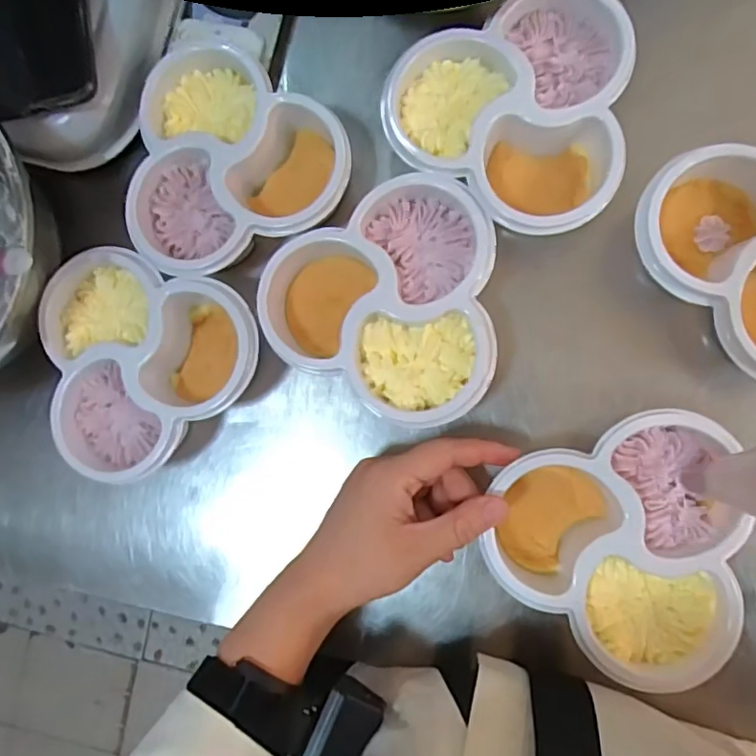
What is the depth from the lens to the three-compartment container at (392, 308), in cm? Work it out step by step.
Edge pixels: (265, 266), (490, 385)
Actual span parallel to the image plane ≈ 15.5 cm
Span in pixels = √((490 - 265)² + (385 - 266)²) = 255 px
Focal length ≈ 580 px
Depth = focal length × actual span / span in pixels = 580 × 15.5 / 255 = 35.3 cm
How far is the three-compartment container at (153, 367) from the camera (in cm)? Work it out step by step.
Edge pixels: (117, 246), (117, 484)
Actual span parallel to the image plane ≈ 15.4 cm
Span in pixels = 484 - 246 = 238 px
Depth = focal length × actual span / span in pixels = 580 × 15.4 / 238 = 37.5 cm
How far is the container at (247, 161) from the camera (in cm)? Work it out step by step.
Edge pixels: (211, 42), (211, 275)
Actual span parallel to the image plane ≈ 14.6 cm
Span in pixels = 275 - 42 = 233 px
Depth = focal length × actual span / span in pixels = 580 × 14.6 / 233 = 36.3 cm
